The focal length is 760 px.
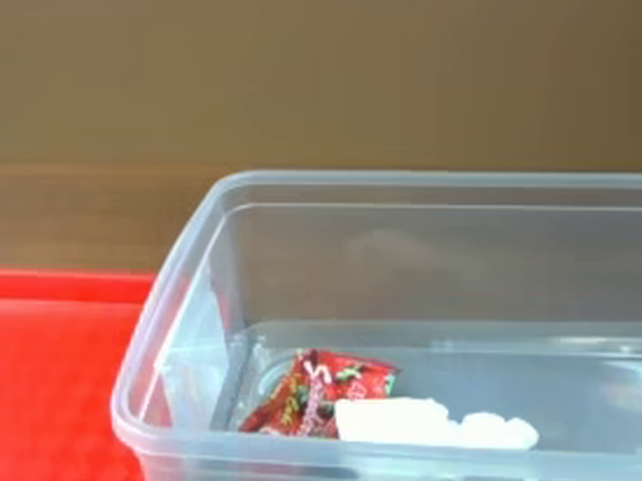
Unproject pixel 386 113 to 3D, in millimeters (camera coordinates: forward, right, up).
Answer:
(592, 51, 100)

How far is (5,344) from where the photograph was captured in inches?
16.63

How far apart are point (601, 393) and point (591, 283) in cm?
5.3

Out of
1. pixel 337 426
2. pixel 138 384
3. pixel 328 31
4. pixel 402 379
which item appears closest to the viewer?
pixel 138 384

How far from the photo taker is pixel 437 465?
0.692 feet

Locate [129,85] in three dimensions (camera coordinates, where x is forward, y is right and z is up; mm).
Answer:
(601, -155, 126)

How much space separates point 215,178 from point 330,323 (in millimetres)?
242

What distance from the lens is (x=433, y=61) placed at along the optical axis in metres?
0.567

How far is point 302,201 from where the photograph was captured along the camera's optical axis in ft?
1.190

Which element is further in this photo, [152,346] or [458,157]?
[458,157]

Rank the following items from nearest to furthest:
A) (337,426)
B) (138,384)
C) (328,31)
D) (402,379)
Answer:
1. (138,384)
2. (337,426)
3. (402,379)
4. (328,31)

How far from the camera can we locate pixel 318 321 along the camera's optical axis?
1.341 feet

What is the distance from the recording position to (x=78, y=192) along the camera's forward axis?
596 millimetres

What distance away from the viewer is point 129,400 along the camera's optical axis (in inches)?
9.40

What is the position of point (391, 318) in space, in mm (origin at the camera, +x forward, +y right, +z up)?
(403, 36, -40)

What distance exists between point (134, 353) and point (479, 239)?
0.182m

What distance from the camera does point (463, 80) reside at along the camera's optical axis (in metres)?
0.572

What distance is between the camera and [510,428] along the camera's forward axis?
0.328m

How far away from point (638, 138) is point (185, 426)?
441 mm

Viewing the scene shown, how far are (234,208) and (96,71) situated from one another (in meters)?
0.302

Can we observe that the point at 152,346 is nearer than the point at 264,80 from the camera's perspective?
Yes

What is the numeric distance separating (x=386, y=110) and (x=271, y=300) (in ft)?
0.801

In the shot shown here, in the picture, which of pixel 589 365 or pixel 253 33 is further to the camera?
pixel 253 33
